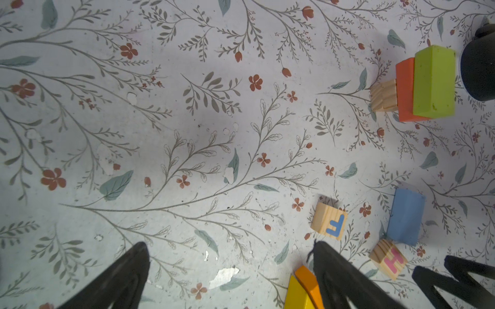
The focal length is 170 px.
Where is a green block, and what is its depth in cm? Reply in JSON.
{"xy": [434, 83], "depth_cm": 16.3}
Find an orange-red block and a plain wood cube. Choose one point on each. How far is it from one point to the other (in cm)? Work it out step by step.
Orange-red block: at (404, 91), depth: about 18.6 cm
Plain wood cube: at (383, 94), depth: about 20.6 cm
Difference in the image plane: about 0.6 cm
Depth difference = 20.6 - 18.6 = 2.0 cm
Distance = sqrt(difference in the image plane^2 + depth difference^2) = sqrt(0.6^2 + 2.0^2) = 2.1 cm
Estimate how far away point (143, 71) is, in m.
0.169
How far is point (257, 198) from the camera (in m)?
0.190
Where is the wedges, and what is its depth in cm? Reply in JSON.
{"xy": [302, 289], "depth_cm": 17.4}
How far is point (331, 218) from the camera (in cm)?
19.1
